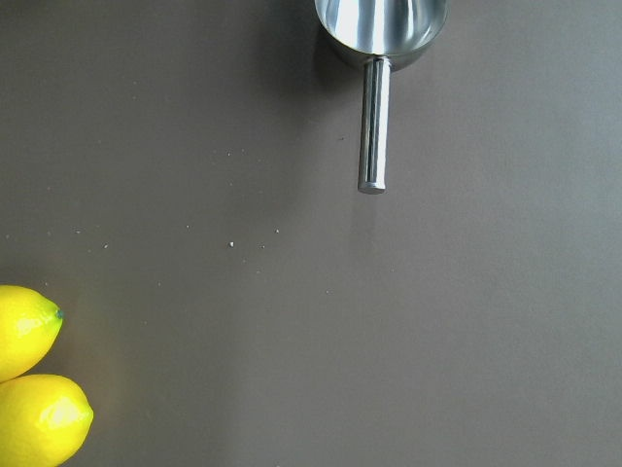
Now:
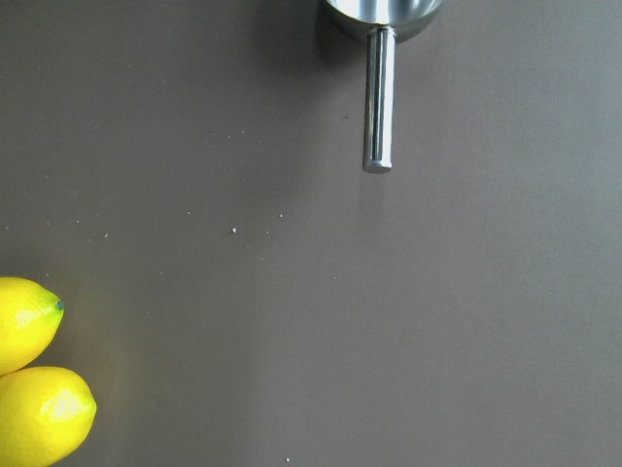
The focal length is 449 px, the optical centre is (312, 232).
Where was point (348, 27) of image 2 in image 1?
[346, 56]
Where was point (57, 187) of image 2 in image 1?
[59, 198]
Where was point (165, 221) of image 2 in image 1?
[165, 233]
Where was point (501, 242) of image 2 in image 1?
[484, 261]
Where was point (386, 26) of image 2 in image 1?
[382, 57]
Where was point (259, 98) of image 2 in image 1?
[258, 118]
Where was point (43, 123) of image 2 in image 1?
[47, 135]
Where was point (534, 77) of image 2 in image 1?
[517, 107]
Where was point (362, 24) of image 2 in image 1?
[360, 54]
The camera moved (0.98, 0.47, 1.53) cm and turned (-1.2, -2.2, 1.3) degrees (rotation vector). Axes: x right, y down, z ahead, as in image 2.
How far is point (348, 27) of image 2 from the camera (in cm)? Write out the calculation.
Match in image 1: (346, 56)
Lens distortion: small
Without the rotation = (346, 56) rotated by (1.2, 2.2, -1.3) degrees = (360, 43)
Parallax in y = 43 - 27 = 16 px
Pixels from centre = 43 - 232 = -189 px
Depth = (focal length * move down - pixels from centre * move ahead) / parallax = (449 * 0.47 - (-189) * 1.53) / 16 = (211.03 - (-289.17)) / 16 = 500.2 / 16 = 31.3 cm
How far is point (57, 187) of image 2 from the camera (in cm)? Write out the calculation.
Match in image 1: (59, 198)
Lens distortion: small
Without the rotation = (59, 198) rotated by (1.2, 2.2, -1.3) degrees = (80, 195)
Parallax in x = 80 - 57 = 23 px
Pixels from centre = 80 - 312 = -232 px
Depth = (focal length * move right - pixels from centre * move ahead) / parallax = (449 * 0.98 - (-232) * 1.53) / 23 = (440.02 - (-354.96)) / 23 = 794.98 / 23 = 34.6 cm
